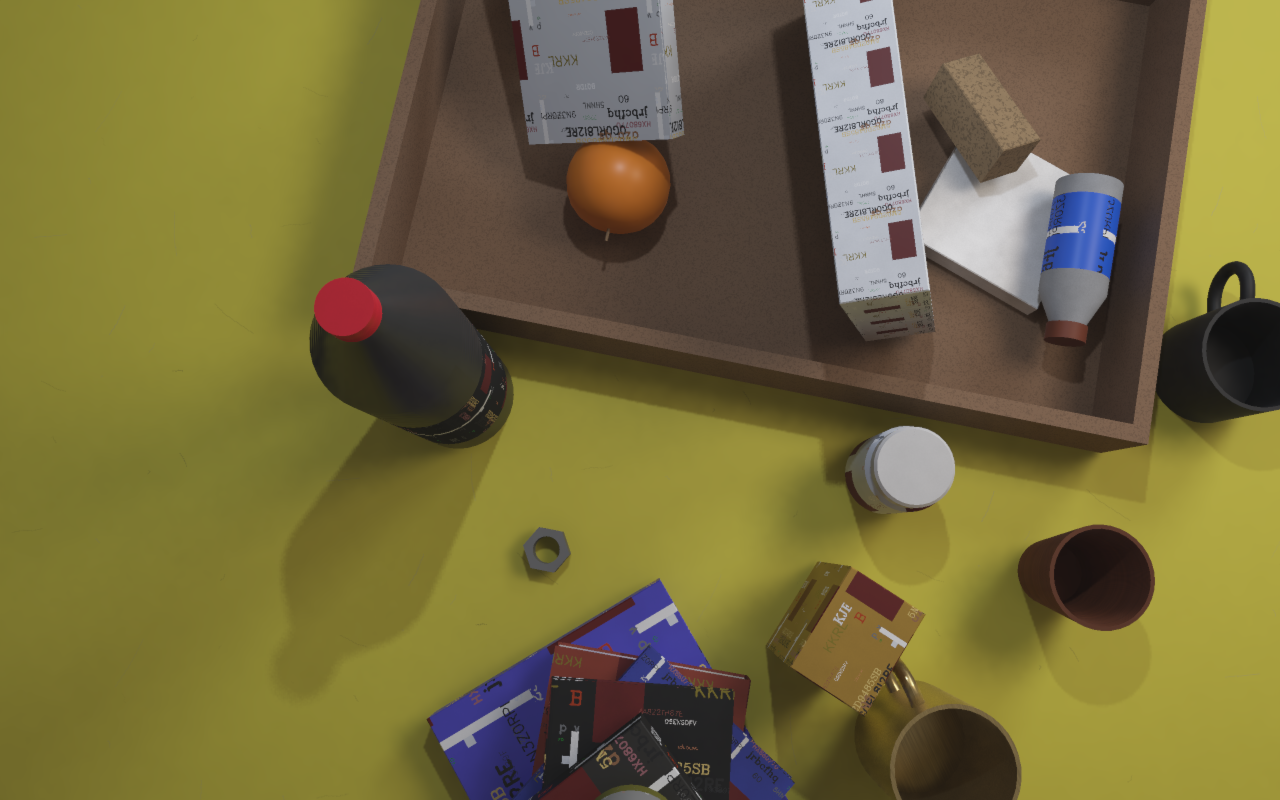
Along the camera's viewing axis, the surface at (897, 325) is 0.725 m out.
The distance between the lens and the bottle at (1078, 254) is 0.740 m.
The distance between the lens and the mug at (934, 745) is 0.756 m.
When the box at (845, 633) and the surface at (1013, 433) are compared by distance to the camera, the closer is the box at (845, 633).
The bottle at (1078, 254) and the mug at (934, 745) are 0.390 m apart.
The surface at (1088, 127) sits 0.825 m from the camera.
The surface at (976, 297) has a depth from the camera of 0.806 m.
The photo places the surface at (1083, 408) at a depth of 0.793 m.
